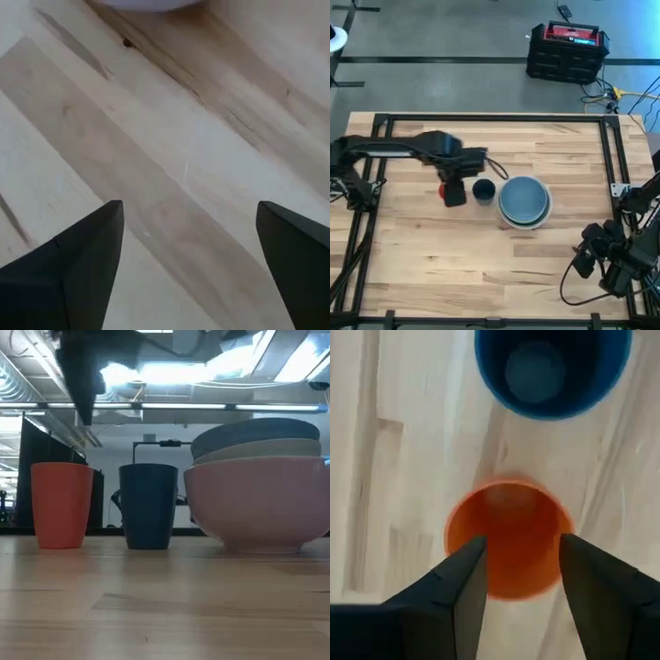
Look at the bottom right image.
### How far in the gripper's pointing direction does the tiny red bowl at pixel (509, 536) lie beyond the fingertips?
146 millimeters

